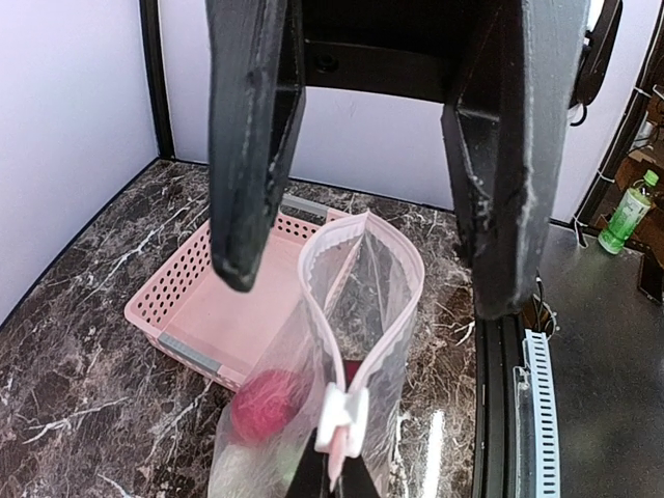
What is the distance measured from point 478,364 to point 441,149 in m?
0.432

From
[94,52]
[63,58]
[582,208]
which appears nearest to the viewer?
[63,58]

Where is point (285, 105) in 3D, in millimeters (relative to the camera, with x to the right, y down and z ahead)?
(-10, -38, 87)

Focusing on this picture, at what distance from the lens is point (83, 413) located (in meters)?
0.341

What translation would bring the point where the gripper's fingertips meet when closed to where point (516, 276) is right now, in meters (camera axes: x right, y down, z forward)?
(0.027, -0.050, -0.043)

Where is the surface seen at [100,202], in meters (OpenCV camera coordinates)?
(-0.466, -0.100, 0.641)

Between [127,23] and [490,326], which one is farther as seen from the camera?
[127,23]

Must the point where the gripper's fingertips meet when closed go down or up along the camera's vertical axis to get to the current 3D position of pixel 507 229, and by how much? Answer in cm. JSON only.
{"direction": "up", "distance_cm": 5.7}

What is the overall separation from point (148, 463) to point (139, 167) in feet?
2.151

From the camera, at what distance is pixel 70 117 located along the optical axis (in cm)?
50.3

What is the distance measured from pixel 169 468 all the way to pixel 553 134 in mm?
427

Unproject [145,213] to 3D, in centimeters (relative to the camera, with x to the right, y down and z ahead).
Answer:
(-33.8, -7.1, 62.0)

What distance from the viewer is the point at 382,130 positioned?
683 mm

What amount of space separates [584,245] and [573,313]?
0.776 ft

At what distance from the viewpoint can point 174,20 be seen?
0.615 metres

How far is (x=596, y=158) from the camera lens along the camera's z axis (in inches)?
22.73

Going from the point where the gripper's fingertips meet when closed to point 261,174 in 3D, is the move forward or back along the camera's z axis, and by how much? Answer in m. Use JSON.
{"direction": "back", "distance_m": 0.040}

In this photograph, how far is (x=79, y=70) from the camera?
0.485 m

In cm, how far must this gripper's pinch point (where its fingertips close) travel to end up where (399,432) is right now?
33.3

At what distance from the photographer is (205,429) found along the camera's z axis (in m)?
0.358

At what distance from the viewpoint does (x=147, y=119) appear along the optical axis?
0.731 m

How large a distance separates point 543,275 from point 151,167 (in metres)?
0.850

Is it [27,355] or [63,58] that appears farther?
[63,58]

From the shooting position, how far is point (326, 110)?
2.246 feet

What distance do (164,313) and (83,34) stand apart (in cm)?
52.9

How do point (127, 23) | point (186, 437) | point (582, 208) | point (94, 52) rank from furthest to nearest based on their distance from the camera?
point (582, 208) → point (127, 23) → point (94, 52) → point (186, 437)

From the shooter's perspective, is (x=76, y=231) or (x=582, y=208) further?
(x=582, y=208)
